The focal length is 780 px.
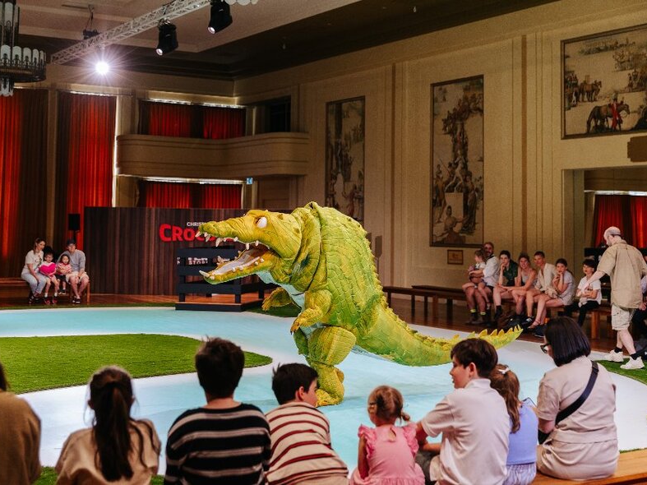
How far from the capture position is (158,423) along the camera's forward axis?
217 inches

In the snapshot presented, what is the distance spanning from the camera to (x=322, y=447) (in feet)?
9.73

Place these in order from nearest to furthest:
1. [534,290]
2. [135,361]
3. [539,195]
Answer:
[135,361]
[534,290]
[539,195]

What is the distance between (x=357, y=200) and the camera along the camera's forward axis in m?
17.7

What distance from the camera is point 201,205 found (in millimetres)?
20767

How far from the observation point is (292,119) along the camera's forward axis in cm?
1945

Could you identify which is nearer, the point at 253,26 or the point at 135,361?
the point at 135,361

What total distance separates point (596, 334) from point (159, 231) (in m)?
9.32

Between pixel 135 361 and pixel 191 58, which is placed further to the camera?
pixel 191 58

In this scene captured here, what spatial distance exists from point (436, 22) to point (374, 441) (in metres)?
13.7

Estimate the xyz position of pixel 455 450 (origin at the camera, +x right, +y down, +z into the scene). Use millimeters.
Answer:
(552, 872, 3275)

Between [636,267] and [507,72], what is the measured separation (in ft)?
22.1

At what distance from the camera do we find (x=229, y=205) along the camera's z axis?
21.2 meters

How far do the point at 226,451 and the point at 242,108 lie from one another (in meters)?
19.4

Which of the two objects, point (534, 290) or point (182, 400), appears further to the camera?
point (534, 290)

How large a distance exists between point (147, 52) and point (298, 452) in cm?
1775

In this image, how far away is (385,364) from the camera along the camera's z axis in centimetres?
837

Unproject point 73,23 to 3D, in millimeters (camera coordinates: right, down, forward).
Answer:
(-5437, -4767, 16972)

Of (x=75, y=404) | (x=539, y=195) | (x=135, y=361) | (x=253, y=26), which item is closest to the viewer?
(x=75, y=404)

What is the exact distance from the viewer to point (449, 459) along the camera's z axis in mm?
3285

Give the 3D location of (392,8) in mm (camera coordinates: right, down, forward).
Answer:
(1366, -4625, 15421)

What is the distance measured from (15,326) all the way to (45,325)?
0.41 metres

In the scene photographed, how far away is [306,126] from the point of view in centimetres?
1900
